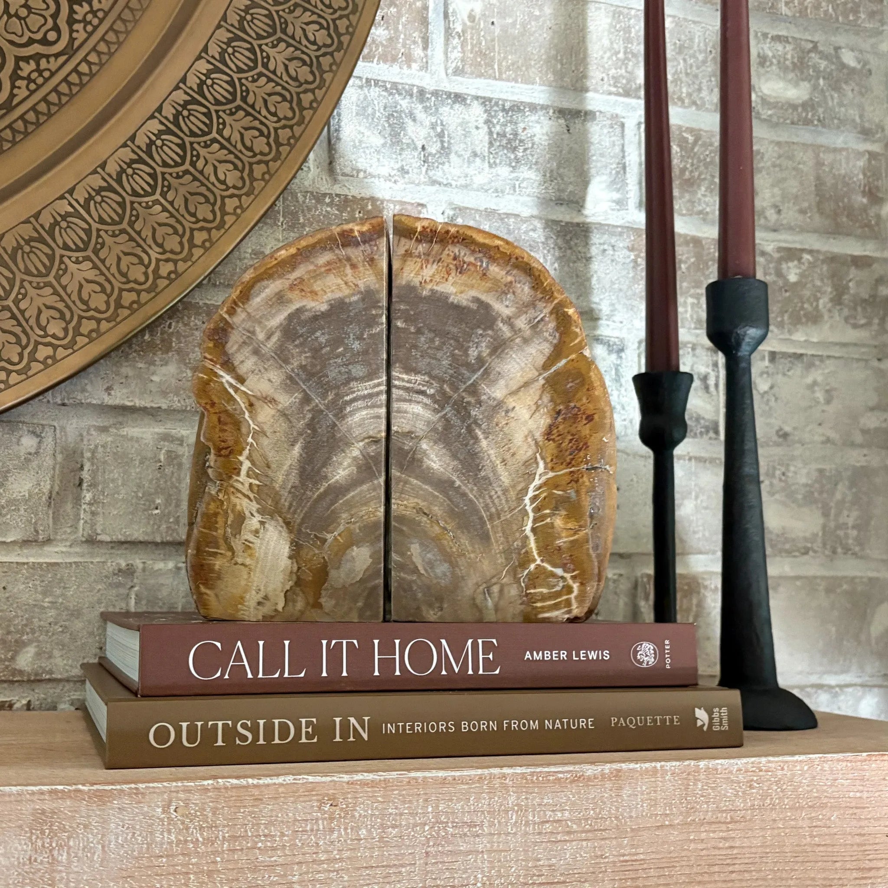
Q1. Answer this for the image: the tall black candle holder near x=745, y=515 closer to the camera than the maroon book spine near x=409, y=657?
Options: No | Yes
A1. No

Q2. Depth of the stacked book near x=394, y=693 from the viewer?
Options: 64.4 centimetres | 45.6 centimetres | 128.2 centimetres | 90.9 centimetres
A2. 64.4 centimetres

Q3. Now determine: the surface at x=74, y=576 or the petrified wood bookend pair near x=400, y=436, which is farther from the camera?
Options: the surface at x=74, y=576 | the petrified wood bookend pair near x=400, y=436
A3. the surface at x=74, y=576

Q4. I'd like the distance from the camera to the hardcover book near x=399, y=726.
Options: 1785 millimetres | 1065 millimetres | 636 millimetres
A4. 636 millimetres

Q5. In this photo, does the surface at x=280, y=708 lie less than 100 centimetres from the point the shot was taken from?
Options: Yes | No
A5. Yes

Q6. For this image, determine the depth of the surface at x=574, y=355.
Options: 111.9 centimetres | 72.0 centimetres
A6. 72.0 centimetres

